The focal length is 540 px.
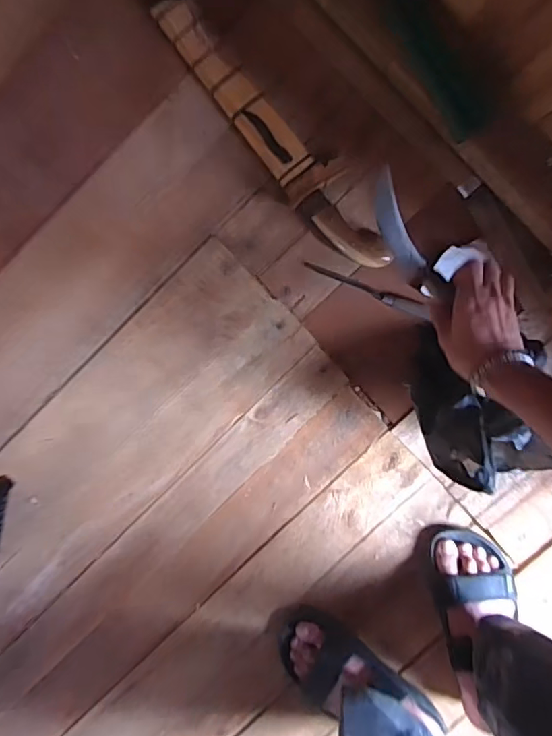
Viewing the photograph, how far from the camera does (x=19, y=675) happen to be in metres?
0.838

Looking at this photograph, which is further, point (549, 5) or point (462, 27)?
point (462, 27)

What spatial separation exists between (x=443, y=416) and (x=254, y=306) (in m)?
0.292

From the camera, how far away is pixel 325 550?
0.804 meters

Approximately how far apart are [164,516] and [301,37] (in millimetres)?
690

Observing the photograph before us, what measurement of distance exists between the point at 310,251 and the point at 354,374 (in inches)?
7.37

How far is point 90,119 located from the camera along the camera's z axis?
0.781 metres

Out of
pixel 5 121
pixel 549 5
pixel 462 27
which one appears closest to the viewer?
pixel 549 5

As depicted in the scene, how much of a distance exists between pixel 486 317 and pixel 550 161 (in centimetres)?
29.8

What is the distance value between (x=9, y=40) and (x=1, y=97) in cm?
7.8

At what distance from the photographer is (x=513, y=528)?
2.624ft

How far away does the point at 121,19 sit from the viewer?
756 millimetres

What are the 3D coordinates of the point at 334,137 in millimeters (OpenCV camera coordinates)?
(80, -317, 732)

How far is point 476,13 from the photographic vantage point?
61.6cm

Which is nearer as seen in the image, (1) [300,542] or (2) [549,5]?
(2) [549,5]

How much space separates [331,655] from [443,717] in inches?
7.81

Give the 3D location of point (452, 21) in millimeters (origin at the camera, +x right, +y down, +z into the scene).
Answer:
(213, -419, 646)

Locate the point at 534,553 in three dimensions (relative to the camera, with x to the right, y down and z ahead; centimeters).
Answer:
(36.8, 26.5, 80.1)

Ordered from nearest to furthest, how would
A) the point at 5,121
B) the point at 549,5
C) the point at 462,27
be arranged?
the point at 549,5
the point at 462,27
the point at 5,121

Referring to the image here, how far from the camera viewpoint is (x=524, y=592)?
0.839 meters

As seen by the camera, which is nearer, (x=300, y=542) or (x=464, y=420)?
(x=464, y=420)

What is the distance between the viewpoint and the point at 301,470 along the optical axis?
79.6 cm

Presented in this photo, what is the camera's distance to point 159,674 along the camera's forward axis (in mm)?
850
